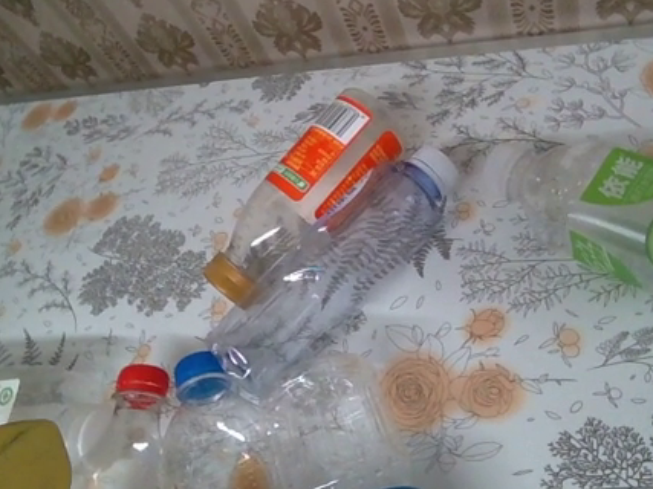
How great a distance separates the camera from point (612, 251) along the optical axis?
0.950 ft

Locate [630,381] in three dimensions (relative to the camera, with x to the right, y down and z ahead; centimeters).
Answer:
(15.2, 6.9, 29.3)

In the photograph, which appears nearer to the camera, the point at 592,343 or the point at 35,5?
the point at 592,343

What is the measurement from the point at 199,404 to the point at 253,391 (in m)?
0.032

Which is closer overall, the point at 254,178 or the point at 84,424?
the point at 84,424

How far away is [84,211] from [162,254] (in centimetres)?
11.5

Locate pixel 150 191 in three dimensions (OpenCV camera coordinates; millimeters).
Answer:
(-150, -45, 515)

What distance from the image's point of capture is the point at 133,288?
461 mm

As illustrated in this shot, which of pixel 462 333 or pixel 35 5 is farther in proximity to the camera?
pixel 35 5

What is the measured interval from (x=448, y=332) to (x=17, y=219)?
429 mm

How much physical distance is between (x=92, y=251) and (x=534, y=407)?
36.8cm

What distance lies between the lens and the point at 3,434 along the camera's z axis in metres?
0.087

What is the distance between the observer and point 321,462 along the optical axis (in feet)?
1.087

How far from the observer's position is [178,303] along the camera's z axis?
1.433ft

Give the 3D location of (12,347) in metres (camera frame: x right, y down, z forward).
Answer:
(-0.244, 0.080, 0.478)

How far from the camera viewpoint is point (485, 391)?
32.0 centimetres

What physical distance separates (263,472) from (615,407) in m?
0.190

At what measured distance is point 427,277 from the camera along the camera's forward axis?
36.9 cm

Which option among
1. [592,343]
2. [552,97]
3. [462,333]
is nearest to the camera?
[592,343]

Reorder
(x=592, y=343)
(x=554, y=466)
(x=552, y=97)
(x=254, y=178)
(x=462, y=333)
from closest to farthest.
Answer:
(x=554, y=466), (x=592, y=343), (x=462, y=333), (x=552, y=97), (x=254, y=178)

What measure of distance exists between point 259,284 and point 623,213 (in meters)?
0.215

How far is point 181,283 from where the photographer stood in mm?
446

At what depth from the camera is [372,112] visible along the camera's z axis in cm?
37.8
